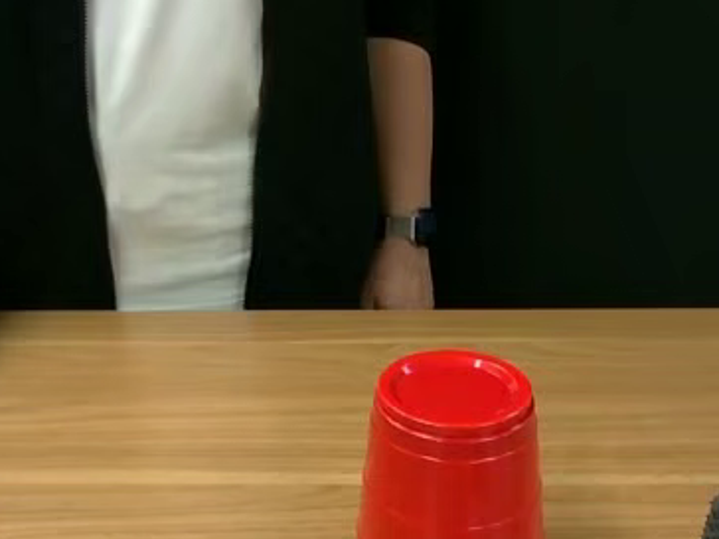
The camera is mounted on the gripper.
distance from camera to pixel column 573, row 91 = 85 cm.
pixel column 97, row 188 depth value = 66 cm.
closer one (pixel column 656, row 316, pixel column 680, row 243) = Pixel column 656, row 316.
